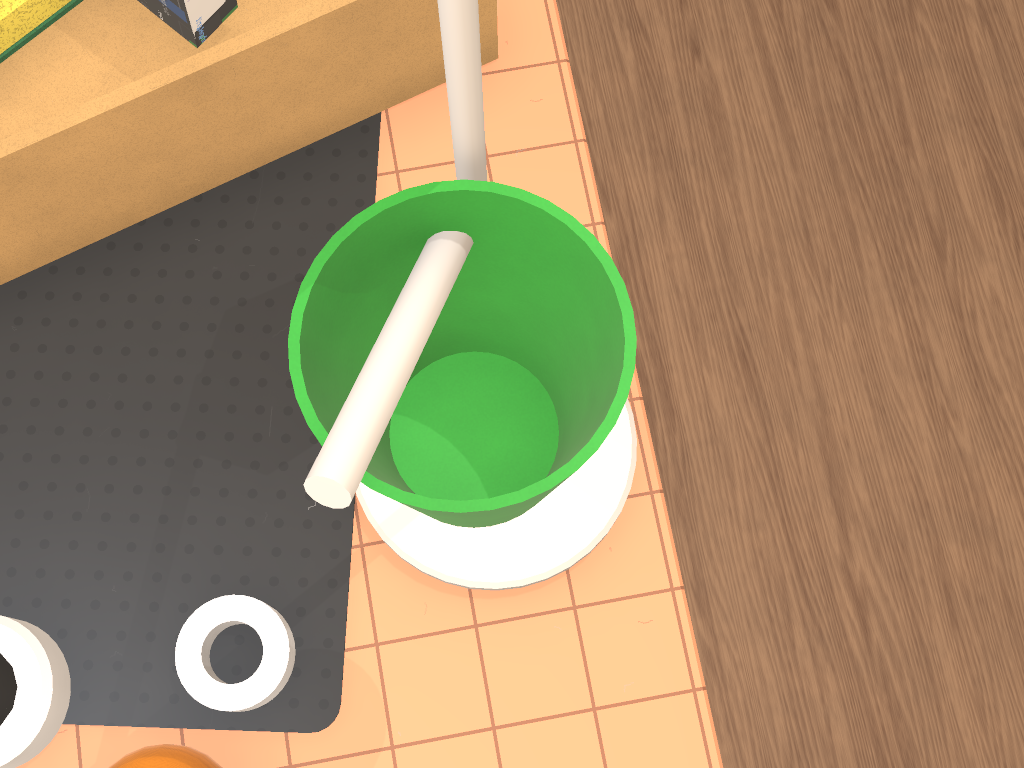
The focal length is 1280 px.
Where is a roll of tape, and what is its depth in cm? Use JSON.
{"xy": [203, 638], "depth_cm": 66.3}
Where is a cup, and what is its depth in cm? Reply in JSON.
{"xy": [486, 356], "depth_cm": 43.5}
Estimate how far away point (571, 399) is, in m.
0.403
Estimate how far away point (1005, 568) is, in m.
1.599
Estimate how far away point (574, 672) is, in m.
0.679
